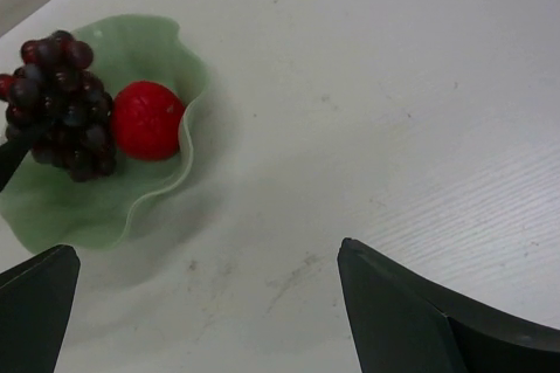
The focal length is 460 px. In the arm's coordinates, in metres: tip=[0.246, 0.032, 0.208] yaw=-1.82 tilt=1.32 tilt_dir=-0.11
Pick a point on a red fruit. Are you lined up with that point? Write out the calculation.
Red fruit: at (145, 119)
Going straight down, the gripper lands at: (351, 325)
Offset right in the image ~ -0.130 m
Offset up in the image ~ 0.163 m
Image right, in the arm's axes = (cos(yaw), sin(yaw)) = (cos(-1.82), sin(-1.82)) = (-0.247, -0.969)
Image up, in the arm's axes = (-sin(yaw), cos(yaw)) = (0.969, -0.247)
Move = offset right * image right + offset up * image up = -0.130 * (-0.247, -0.969) + 0.163 * (0.969, -0.247) = (0.190, 0.086) m
New position = tip + move = (0.246, 0.032) + (0.190, 0.086) = (0.436, 0.118) m
Distance to move = sqrt(0.190**2 + 0.086**2) = 0.209 m
Lined up (within 0.02 m)? 0.209 >= 0.02, so no
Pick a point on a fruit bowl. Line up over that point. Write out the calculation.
Fruit bowl: at (49, 211)
Going straight down, the gripper lands at: (351, 325)
Offset right in the image ~ -0.246 m
Offset up in the image ~ 0.113 m
Image right, in the arm's axes = (cos(yaw), sin(yaw)) = (cos(-1.82), sin(-1.82)) = (-0.247, -0.969)
Image up, in the arm's axes = (-sin(yaw), cos(yaw)) = (0.969, -0.247)
Move = offset right * image right + offset up * image up = -0.246 * (-0.247, -0.969) + 0.113 * (0.969, -0.247) = (0.170, 0.210) m
New position = tip + move = (0.246, 0.032) + (0.170, 0.210) = (0.416, 0.242) m
Distance to move = sqrt(0.170**2 + 0.210**2) = 0.270 m
Lined up before moving (within 0.02 m)? 0.270 >= 0.02, so no
